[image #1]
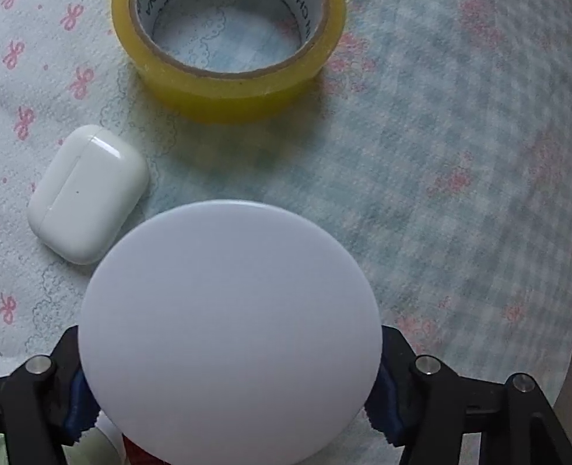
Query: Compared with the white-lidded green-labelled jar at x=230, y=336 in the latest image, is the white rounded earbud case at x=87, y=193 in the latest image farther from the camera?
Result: yes
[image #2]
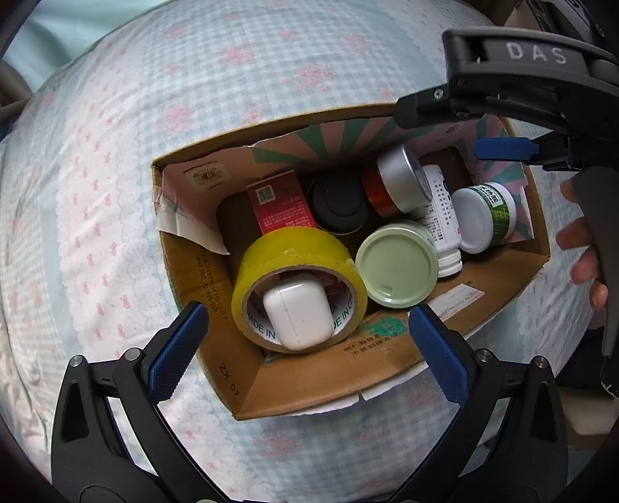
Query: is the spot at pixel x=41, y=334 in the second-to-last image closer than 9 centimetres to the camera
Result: no
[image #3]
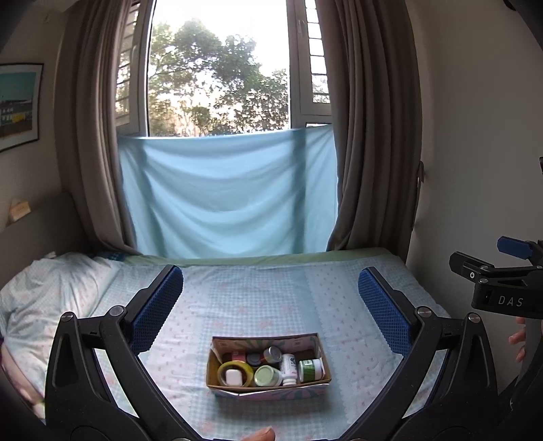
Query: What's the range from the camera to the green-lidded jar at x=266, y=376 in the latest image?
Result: 43.1 centimetres from the camera.
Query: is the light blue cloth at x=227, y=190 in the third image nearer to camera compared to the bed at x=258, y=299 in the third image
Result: no
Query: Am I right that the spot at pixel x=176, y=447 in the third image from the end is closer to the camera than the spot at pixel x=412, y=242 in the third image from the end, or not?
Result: yes
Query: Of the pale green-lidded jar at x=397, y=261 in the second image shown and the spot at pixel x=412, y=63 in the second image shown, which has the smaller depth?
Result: The pale green-lidded jar at x=397, y=261 in the second image shown is closer.
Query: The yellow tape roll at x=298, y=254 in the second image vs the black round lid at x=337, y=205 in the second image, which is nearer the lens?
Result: The yellow tape roll.
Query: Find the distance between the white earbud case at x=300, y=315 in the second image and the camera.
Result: About 15.7 centimetres.
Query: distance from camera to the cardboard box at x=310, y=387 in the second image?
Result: It's roughly 13.3 centimetres from the lens.
